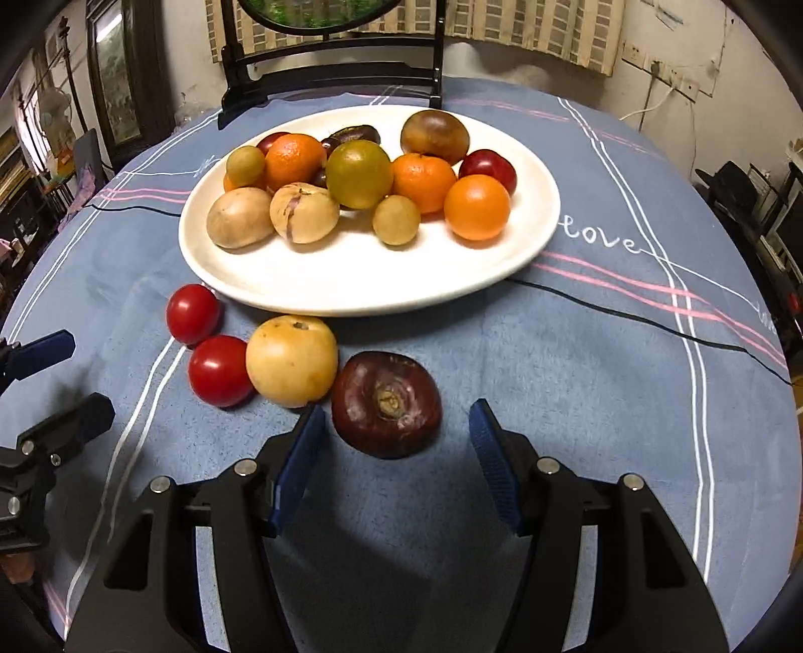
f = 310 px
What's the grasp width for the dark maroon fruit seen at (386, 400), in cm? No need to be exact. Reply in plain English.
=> To grasp the dark maroon fruit seen at (386, 400), the gripper must open about 4 centimetres.
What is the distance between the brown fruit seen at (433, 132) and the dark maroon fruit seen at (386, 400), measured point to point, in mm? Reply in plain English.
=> A straight line from the brown fruit seen at (433, 132) to the dark maroon fruit seen at (386, 400) would be 153 millimetres long.
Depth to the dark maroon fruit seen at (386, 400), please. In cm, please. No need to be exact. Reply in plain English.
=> From the lens, the dark maroon fruit seen at (386, 400) is about 11 centimetres away.
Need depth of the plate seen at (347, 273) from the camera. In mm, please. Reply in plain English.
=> The distance between the lens and the plate seen at (347, 273) is 161 millimetres.
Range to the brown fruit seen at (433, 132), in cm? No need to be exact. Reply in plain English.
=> The brown fruit seen at (433, 132) lies at roughly 16 centimetres from the camera.
